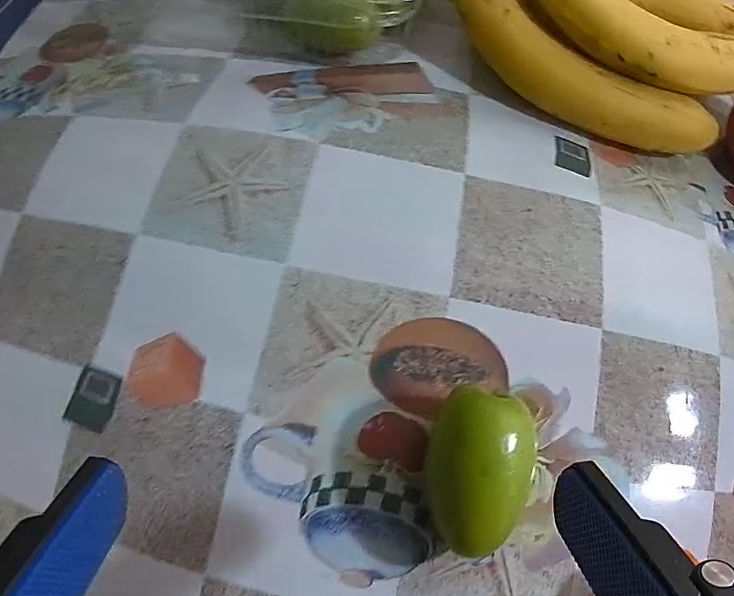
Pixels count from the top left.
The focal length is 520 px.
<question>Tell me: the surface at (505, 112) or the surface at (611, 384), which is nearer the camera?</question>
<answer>surface at (611, 384)</answer>
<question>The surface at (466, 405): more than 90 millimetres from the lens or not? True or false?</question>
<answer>true</answer>
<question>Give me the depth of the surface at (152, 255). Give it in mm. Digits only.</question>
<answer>203</answer>
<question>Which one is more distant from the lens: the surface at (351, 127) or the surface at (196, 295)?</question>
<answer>surface at (351, 127)</answer>
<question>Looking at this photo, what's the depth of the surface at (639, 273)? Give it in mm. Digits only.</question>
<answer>213</answer>
